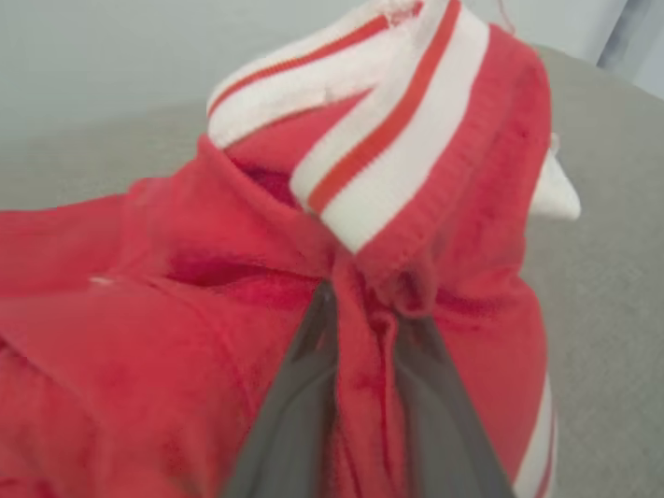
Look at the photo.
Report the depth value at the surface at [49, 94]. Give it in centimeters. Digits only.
44.2
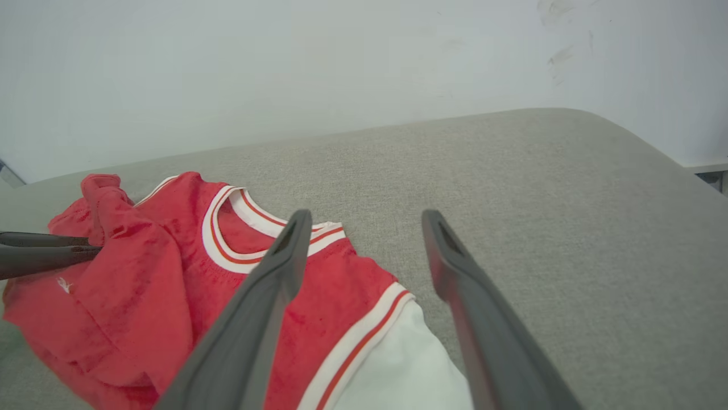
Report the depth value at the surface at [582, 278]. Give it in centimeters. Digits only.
19.0
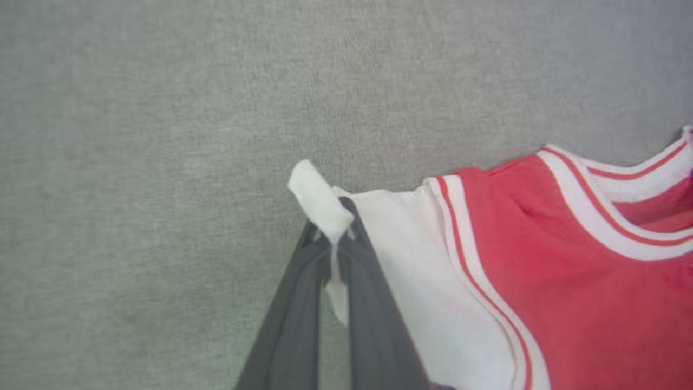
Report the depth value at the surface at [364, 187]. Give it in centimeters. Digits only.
14.1
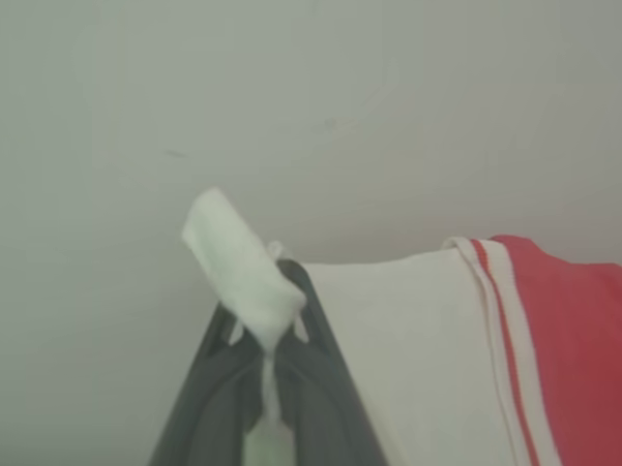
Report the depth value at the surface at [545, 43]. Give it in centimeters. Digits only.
23.5
